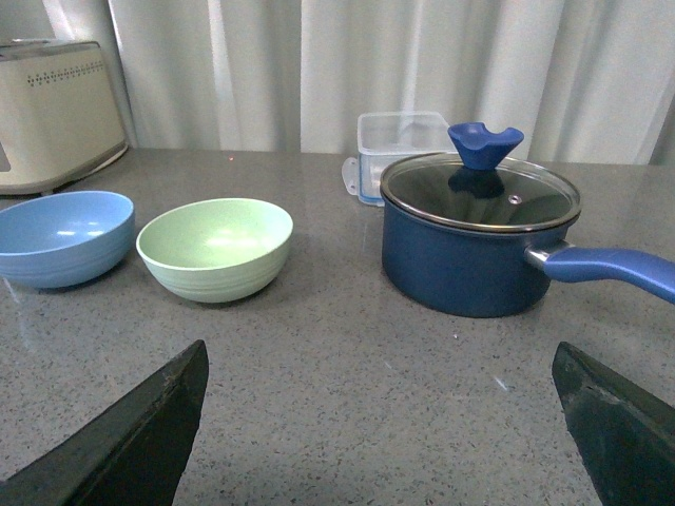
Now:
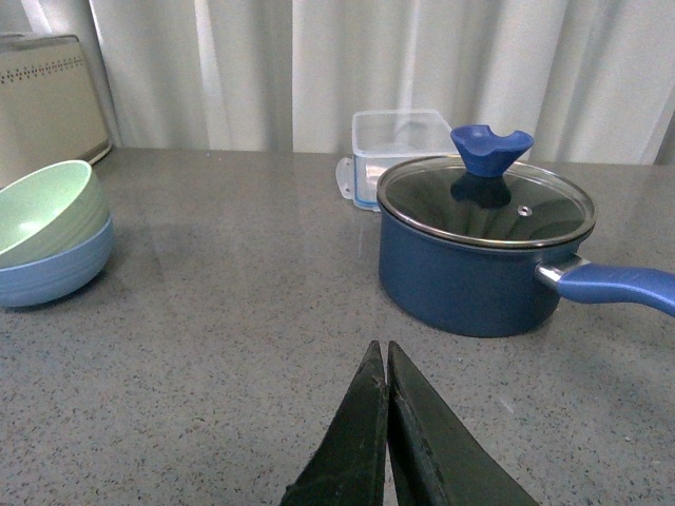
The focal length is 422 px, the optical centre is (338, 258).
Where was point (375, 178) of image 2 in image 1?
[379, 174]
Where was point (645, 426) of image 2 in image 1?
hidden
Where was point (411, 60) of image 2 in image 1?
[414, 64]
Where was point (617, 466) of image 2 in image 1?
hidden
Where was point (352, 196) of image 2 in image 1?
[357, 192]
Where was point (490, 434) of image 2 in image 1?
[482, 399]
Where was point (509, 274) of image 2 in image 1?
[501, 256]
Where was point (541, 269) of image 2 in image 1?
[530, 252]
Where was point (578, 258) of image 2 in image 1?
[565, 243]
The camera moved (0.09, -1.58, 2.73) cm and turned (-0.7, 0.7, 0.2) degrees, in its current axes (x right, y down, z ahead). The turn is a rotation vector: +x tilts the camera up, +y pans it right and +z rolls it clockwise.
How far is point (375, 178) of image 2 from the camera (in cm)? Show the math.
Same point in image 1: (379, 174)
Lens distortion: small
Without the rotation = (379, 174) rotated by (0.7, -0.7, -0.2) degrees = (374, 169)
Disparity in y = 169 − 178 = -9 px, too small to triangulate
Depth by eye ≈ 47.9 cm
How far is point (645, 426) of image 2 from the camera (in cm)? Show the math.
Same point in image 1: hidden, so can't triangulate
Depth by eye ≈ 24.8 cm
